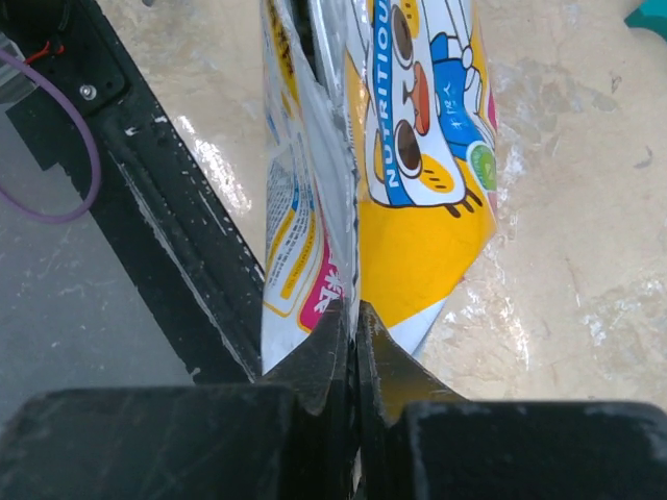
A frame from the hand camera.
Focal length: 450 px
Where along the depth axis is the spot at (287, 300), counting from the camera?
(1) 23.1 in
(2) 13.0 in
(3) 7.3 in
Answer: 3
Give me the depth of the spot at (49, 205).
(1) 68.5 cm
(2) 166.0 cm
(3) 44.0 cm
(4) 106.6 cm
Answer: 3
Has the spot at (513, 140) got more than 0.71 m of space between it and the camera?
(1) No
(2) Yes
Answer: 1
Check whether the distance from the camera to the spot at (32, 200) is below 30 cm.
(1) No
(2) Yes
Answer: 1
